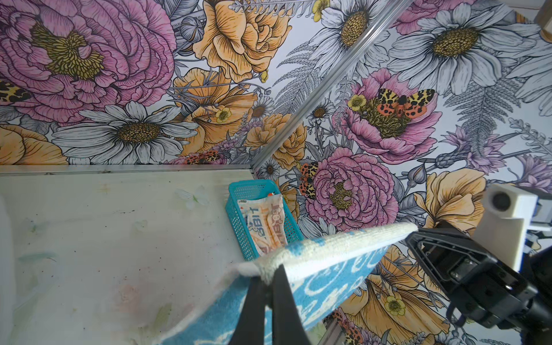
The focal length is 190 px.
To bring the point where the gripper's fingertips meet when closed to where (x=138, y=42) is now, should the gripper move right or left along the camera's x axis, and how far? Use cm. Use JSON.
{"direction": "left", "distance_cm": 26.9}

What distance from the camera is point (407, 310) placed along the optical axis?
632mm

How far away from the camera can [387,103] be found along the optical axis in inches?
26.11

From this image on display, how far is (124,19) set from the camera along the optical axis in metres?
0.36

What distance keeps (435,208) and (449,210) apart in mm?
31

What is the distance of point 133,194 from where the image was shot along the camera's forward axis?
579 millimetres

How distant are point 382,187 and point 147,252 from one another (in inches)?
29.58

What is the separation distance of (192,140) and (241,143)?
0.741ft

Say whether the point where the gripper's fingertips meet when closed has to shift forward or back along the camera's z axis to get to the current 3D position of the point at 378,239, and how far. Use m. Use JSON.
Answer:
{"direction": "forward", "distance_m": 0.086}

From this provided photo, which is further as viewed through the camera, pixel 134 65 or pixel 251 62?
pixel 251 62

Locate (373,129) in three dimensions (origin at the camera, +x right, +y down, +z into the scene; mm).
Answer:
(372, -122, 695)

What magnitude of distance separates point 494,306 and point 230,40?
619 mm

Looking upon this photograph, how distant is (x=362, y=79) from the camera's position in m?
0.71

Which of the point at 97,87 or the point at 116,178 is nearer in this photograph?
the point at 97,87

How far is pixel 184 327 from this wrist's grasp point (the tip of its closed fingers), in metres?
0.08

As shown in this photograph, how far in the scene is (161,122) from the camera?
0.57 m

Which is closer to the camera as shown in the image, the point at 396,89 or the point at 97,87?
the point at 97,87

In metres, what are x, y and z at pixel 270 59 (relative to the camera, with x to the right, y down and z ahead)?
(0.003, -0.303, 0.591)

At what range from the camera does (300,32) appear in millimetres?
568

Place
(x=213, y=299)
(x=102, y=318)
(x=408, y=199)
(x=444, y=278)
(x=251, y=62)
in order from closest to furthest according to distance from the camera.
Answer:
(x=213, y=299) → (x=444, y=278) → (x=102, y=318) → (x=251, y=62) → (x=408, y=199)

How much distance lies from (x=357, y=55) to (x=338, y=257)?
2.575 feet

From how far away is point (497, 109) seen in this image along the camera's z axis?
0.50m

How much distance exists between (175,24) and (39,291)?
1.836ft

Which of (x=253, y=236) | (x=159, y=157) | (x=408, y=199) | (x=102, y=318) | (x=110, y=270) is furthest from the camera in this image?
(x=253, y=236)

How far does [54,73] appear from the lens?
37.3cm

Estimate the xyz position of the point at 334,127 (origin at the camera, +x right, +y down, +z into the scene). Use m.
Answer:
(0.263, -0.147, 0.787)

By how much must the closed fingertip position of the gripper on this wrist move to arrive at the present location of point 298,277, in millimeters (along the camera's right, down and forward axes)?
(18, 11, 20)
